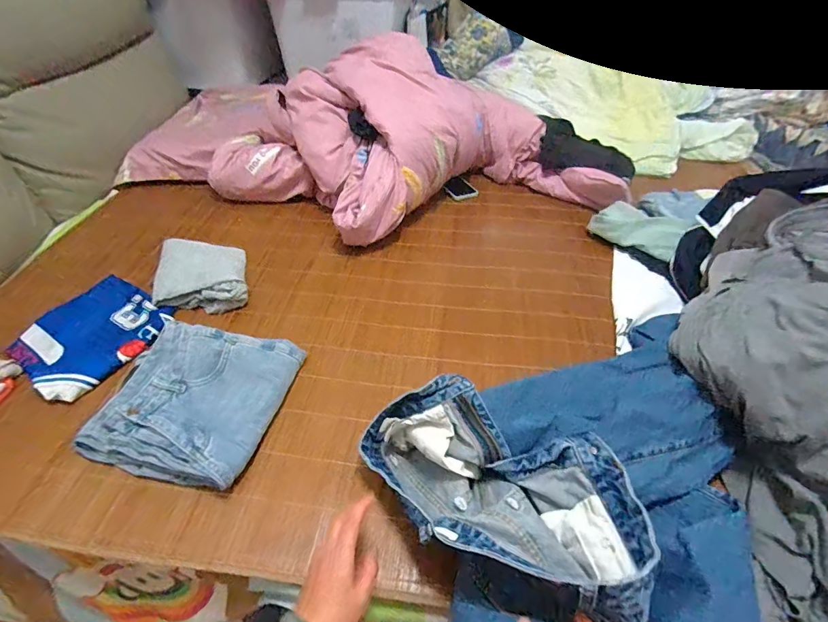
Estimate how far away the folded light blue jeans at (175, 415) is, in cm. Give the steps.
Opposite edges: (73, 446), (305, 354)
Physical span ≈ 39.6 cm
Span in the image = √((305 - 73)² + (446 - 354)²) = 250 px
Focal length ≈ 410 px
Distance from the camera = focal length × physical span / span in the image = 410 × 39.6 / 250 = 64.9 cm
